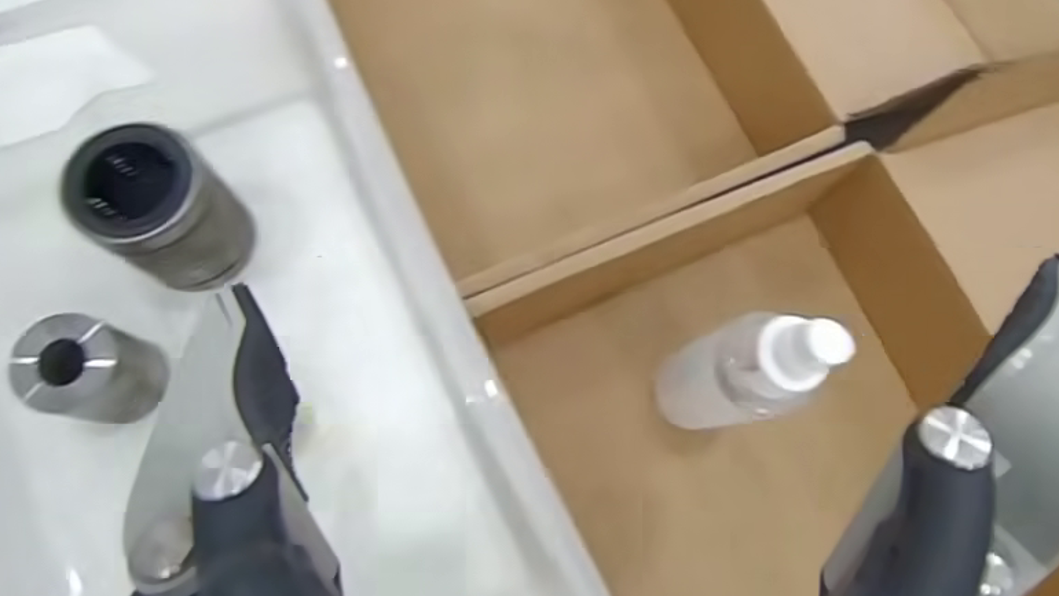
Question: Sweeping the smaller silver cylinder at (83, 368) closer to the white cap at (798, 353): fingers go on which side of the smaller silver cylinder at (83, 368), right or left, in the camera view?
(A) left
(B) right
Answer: A

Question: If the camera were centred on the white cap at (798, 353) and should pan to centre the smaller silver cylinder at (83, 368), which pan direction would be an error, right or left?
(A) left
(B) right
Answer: B

